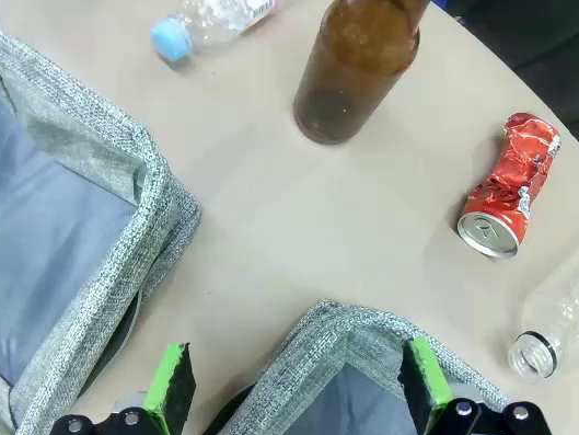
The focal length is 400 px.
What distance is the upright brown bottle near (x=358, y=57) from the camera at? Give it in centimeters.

approx. 19.0 centimeters

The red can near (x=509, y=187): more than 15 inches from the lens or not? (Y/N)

N

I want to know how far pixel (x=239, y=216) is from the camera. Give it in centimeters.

approx. 26.9 centimeters

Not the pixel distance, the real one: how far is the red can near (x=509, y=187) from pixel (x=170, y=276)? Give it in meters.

approx. 0.254 meters

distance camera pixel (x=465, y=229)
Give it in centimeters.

approx. 28.1 centimeters

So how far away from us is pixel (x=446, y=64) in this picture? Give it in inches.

approx. 12.7 inches

